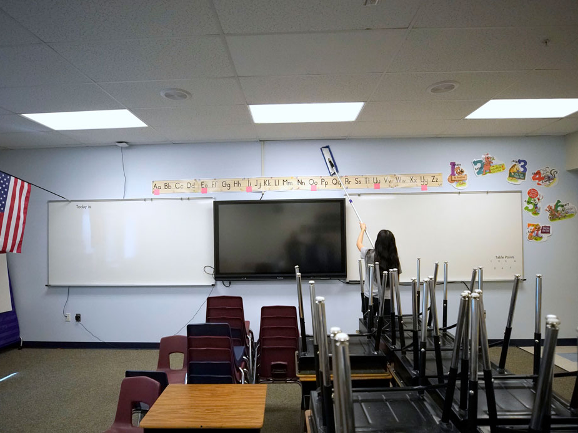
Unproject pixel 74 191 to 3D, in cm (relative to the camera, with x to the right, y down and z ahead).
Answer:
(-302, -35, 440)

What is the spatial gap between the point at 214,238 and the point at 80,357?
227 centimetres

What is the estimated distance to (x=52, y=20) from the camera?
1757 millimetres

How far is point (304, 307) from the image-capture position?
4359 millimetres

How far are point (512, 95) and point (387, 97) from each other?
1.13 meters

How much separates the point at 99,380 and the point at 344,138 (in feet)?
13.3

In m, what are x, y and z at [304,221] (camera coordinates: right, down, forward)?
(0.20, 0.06, 4.21)

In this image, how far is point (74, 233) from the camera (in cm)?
435

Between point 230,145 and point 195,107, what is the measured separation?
133 cm

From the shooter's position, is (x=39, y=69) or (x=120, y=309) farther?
(x=120, y=309)

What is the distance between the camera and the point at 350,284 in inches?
168

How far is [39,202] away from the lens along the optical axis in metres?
4.40

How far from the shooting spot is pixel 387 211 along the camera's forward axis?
429 centimetres

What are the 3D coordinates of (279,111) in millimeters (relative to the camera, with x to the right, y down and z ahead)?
(-110, -1121, 3400)

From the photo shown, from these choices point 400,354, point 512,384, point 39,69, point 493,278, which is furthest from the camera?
point 493,278

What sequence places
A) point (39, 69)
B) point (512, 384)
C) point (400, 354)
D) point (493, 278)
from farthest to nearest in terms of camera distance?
point (493, 278), point (39, 69), point (400, 354), point (512, 384)

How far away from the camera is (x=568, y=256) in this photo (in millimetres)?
4267

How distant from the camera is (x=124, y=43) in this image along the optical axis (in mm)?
1999

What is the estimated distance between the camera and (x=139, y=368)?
362 centimetres

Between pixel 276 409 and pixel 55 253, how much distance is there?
371 centimetres

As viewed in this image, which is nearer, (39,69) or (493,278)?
(39,69)

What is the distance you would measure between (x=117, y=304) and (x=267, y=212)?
244cm

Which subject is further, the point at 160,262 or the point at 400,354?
the point at 160,262
